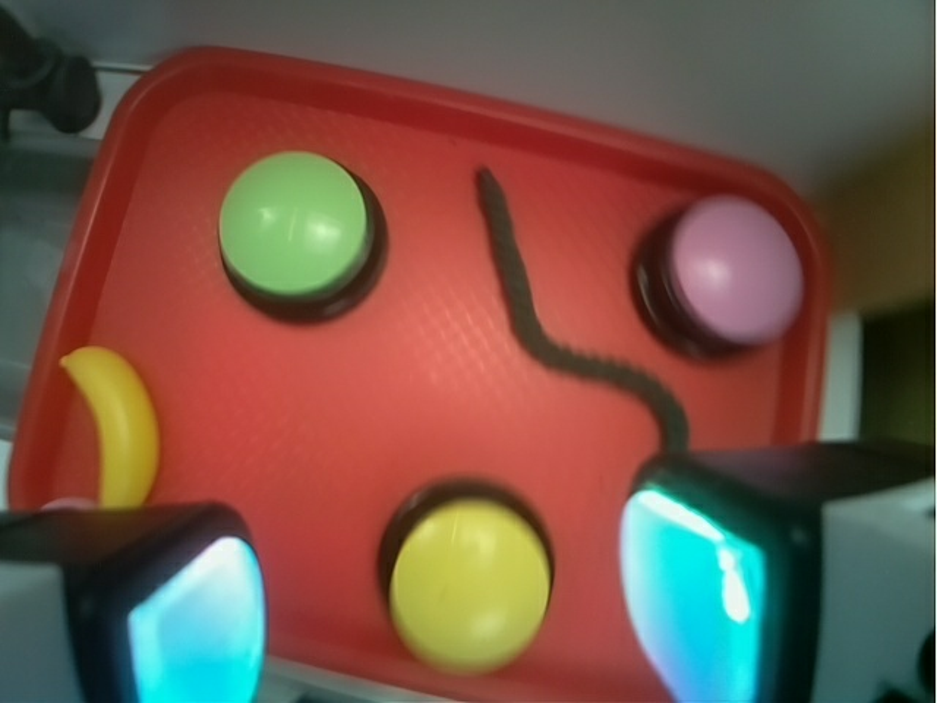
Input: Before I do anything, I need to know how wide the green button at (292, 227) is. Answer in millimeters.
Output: 71
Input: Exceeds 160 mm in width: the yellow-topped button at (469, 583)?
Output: No.
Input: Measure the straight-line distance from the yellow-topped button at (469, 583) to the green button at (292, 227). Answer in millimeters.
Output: 182
